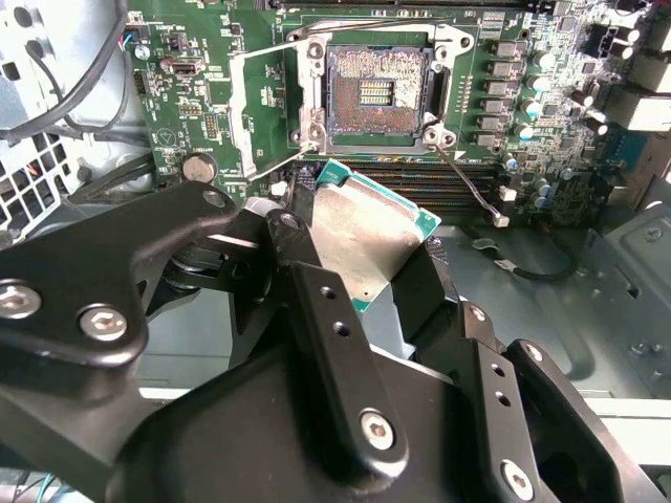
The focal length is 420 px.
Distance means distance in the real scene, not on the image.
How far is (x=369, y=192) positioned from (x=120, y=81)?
0.208m

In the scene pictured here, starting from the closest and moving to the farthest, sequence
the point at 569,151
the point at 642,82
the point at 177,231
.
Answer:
the point at 177,231
the point at 642,82
the point at 569,151

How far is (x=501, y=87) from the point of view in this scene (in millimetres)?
238

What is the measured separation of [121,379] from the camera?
6.3 cm

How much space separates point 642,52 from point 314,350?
0.846 feet

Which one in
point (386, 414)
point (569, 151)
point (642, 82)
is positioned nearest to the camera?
point (386, 414)

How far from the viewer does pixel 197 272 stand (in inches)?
4.32

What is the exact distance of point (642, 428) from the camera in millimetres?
178

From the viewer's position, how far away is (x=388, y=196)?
140 mm

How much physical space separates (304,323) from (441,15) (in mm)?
207

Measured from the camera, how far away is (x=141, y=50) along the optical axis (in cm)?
23.2

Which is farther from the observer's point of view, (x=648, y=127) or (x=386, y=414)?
(x=648, y=127)

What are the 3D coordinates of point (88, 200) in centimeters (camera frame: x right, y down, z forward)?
(-17.7, -3.5, 29.7)

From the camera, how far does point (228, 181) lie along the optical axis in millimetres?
282

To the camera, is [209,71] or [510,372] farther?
[209,71]

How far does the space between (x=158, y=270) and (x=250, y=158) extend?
18.7 cm

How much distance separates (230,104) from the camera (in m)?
0.250

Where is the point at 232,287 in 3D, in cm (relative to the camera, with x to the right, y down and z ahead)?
(-2.8, 1.1, 11.5)

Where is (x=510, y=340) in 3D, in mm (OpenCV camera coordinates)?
(91, 47, 214)

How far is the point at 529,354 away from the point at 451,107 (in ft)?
0.592

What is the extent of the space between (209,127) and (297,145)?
0.056 m

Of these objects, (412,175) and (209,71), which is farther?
(412,175)

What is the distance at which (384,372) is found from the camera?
0.085 meters
